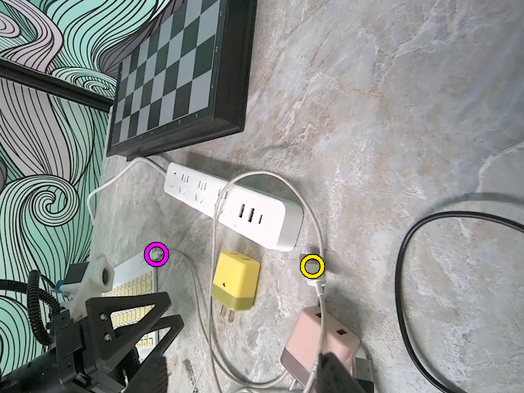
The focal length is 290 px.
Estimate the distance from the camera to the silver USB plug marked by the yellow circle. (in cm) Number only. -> 21.6
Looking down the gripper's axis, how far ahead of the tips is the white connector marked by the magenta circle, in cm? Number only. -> 30.4
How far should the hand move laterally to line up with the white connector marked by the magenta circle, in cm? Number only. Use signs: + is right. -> -12.3
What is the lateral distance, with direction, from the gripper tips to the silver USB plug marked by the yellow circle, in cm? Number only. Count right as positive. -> +5.5
